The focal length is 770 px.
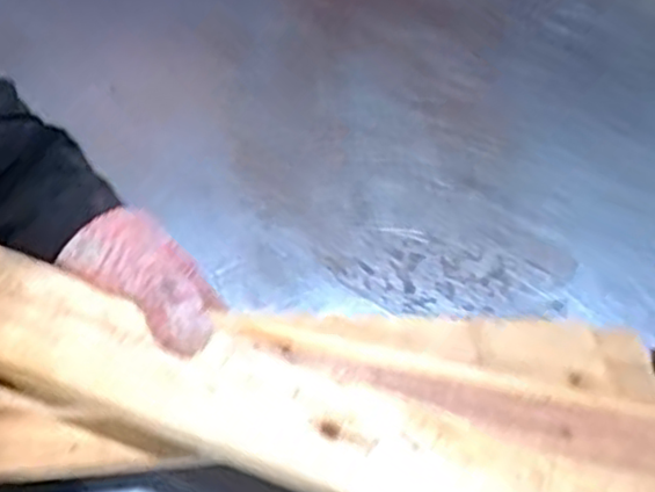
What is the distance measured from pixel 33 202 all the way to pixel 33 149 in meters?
0.03

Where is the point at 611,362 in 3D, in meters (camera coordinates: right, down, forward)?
(0.171, 0.071, 0.486)

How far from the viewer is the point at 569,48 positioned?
632mm

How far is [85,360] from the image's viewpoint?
369mm

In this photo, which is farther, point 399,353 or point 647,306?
point 647,306

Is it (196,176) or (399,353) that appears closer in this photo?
(399,353)

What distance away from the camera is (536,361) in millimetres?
453

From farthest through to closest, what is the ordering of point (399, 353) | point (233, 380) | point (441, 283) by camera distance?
point (441, 283) > point (399, 353) > point (233, 380)

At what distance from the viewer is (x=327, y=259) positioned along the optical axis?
520 mm

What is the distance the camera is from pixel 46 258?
39.6 centimetres

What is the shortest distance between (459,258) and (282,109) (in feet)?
0.56

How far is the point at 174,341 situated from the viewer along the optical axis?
37.9 centimetres

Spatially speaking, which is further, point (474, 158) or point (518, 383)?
point (474, 158)

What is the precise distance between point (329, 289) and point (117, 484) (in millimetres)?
180

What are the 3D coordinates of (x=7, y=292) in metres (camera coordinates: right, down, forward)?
(-0.163, 0.024, 0.379)

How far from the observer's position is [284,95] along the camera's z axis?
577 mm

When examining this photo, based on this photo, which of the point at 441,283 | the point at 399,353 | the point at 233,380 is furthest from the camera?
the point at 441,283

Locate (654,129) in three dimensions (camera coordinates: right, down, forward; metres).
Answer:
(0.237, -0.085, 0.596)

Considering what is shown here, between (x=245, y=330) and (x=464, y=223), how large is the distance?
201mm

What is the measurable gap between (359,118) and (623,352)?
233mm

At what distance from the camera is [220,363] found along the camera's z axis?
15.14 inches

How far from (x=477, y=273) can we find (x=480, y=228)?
0.115ft

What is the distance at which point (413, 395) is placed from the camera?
40.4 centimetres
